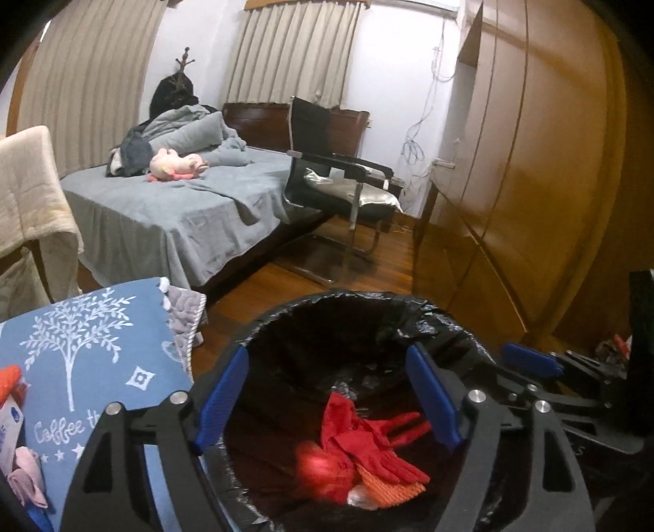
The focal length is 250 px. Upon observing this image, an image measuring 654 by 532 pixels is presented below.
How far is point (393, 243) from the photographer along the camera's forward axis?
2052 mm

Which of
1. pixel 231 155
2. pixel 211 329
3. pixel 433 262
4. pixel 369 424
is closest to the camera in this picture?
pixel 369 424

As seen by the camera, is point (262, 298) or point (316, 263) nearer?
point (262, 298)

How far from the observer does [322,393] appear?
1.131 feet

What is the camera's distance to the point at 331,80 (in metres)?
1.90

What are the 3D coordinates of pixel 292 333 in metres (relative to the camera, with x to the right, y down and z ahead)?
(-0.044, 0.068, 0.305)

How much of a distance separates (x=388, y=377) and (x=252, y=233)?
2.999ft

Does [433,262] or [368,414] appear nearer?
[368,414]

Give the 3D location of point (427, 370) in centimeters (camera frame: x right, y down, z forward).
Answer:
(4.2, 3.9, 9.5)

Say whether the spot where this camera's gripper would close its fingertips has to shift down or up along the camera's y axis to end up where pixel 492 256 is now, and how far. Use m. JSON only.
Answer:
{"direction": "up", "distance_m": 0.083}

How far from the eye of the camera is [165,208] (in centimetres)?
67.3

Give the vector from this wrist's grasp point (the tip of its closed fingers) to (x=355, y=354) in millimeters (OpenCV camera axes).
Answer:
(42, 78, 230)

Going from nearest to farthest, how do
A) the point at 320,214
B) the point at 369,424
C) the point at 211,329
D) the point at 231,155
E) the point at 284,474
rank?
the point at 284,474
the point at 369,424
the point at 211,329
the point at 231,155
the point at 320,214

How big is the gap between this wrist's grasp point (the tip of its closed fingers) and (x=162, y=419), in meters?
0.09

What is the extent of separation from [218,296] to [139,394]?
0.93 metres

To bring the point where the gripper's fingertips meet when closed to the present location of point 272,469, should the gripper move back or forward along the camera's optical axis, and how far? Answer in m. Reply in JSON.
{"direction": "forward", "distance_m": 0.058}

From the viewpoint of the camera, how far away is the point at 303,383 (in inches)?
12.91

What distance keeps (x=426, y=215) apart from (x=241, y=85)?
2.49 m

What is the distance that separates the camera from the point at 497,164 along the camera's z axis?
0.51 metres

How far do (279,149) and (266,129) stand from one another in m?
0.30

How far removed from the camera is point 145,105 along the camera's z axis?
1700 millimetres

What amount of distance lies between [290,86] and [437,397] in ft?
9.37

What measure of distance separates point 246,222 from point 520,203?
0.98 m

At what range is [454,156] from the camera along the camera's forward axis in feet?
6.36

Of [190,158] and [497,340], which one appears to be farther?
[190,158]

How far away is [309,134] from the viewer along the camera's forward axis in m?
1.18

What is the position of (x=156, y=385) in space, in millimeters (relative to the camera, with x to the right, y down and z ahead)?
(-166, 103, 185)
